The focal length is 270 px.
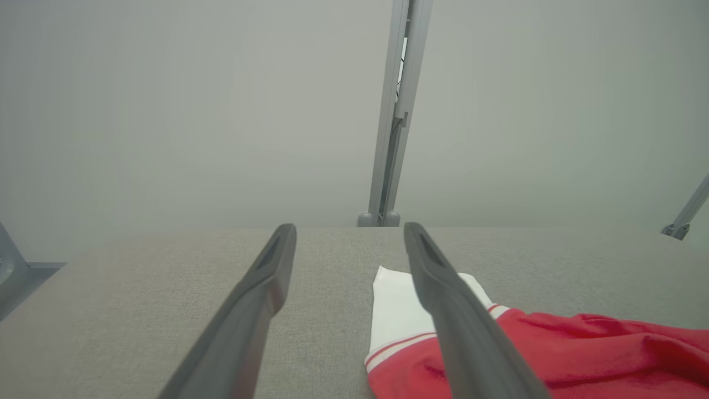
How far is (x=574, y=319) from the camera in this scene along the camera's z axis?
251 millimetres

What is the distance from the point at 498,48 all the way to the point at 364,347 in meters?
0.65

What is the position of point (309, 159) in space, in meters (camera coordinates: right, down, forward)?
(-0.107, -0.128, 0.648)

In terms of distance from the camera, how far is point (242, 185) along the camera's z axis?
66.6cm

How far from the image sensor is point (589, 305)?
12.34 inches

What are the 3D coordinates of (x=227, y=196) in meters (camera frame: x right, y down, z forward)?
(-0.317, -0.041, 0.676)

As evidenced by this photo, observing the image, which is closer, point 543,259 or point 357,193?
point 543,259

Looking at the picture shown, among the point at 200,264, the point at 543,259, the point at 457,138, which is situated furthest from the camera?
the point at 457,138

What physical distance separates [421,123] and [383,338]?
526mm

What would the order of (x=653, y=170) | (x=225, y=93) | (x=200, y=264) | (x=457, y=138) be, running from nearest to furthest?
(x=200, y=264) < (x=225, y=93) < (x=457, y=138) < (x=653, y=170)

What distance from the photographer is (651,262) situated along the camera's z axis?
41.9 centimetres

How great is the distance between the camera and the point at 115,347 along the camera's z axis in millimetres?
232

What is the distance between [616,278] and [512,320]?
0.25 metres

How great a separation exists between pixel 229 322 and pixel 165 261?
1.150 ft

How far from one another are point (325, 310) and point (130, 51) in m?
0.62

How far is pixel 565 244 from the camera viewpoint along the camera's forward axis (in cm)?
44.8

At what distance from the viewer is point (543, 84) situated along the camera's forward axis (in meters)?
0.61

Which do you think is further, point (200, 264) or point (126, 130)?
point (126, 130)

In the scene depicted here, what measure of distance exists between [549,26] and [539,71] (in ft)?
0.29

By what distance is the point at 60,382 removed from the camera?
0.20 metres

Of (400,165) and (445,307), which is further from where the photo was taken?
(400,165)

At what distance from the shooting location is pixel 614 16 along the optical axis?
544 millimetres

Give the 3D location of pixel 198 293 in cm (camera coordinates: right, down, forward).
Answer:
(-17.0, 8.8, 29.3)
